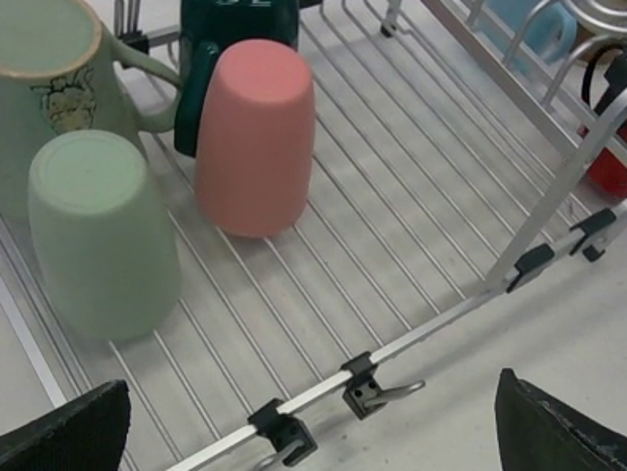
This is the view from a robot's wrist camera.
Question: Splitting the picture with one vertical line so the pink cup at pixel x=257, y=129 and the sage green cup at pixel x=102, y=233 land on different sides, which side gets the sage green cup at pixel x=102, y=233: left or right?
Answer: Left

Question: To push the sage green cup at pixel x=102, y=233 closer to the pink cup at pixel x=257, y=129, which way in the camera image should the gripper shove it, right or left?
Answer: Right

